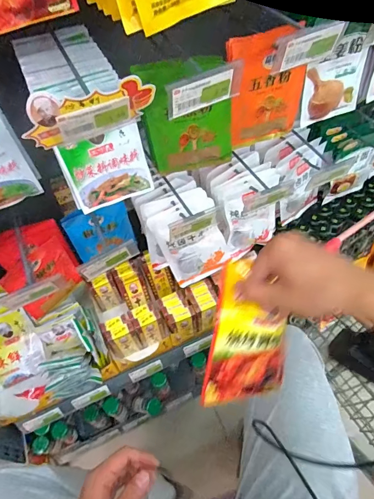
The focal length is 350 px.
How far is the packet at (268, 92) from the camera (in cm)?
54.4
